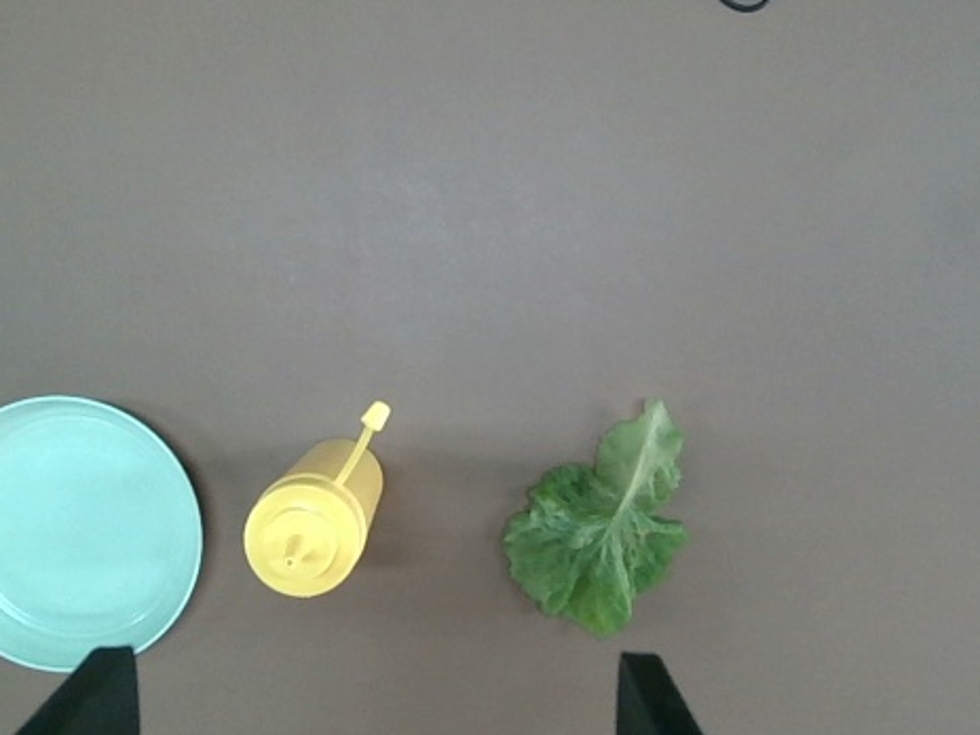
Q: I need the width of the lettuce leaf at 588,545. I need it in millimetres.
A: 147 millimetres.
